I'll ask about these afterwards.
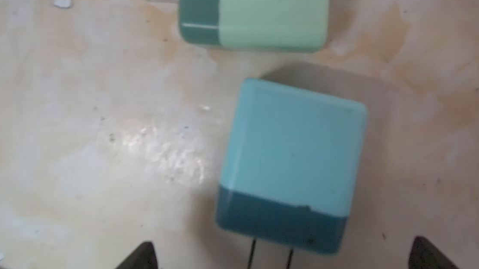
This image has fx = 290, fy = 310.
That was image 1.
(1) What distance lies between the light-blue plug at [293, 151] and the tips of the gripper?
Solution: about 3.5 cm
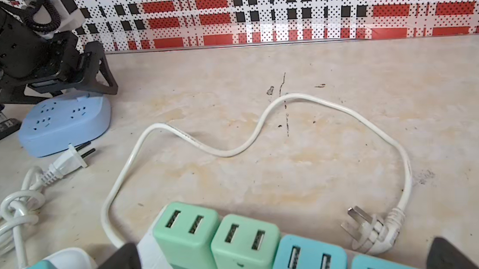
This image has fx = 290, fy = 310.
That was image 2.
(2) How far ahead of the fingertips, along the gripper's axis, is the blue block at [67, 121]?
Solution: about 26.0 cm
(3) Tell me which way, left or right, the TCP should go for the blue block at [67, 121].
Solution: left
